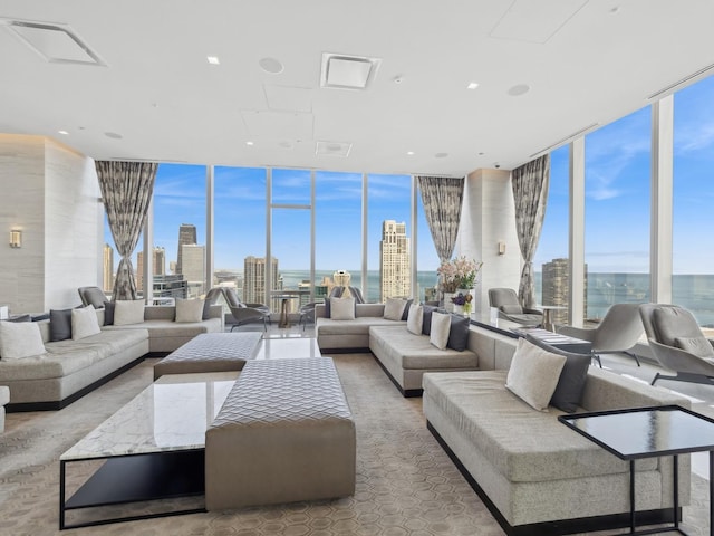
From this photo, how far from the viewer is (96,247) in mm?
7270

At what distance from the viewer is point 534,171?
6770 mm

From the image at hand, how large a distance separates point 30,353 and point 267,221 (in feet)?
16.4

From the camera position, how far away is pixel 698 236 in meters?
4.57

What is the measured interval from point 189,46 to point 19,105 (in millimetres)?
2925

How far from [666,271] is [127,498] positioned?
6.30 m

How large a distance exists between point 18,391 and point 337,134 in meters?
4.69

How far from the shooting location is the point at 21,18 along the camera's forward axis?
9.38ft

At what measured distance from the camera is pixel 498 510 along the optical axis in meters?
1.82

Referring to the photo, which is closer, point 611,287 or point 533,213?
point 611,287

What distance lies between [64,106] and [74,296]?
3431 mm

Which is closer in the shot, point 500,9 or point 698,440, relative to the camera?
point 698,440

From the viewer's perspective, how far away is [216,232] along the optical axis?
7.79 m

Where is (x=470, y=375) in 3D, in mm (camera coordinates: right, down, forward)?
(901, 856, 2818)

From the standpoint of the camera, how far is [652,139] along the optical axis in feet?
16.1

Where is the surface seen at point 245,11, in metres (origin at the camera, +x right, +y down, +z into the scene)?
(-0.87, -2.02, 2.79)

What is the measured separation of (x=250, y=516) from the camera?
1.87 meters

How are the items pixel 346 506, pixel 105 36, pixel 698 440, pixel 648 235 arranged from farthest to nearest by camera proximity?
pixel 648 235
pixel 105 36
pixel 346 506
pixel 698 440

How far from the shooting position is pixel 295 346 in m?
4.43

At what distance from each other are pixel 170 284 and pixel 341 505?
7.15 meters

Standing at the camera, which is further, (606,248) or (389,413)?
(606,248)

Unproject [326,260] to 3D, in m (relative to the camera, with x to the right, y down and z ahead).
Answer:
(-0.71, -0.17, 8.16)

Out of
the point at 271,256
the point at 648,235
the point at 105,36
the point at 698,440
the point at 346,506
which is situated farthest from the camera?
the point at 271,256
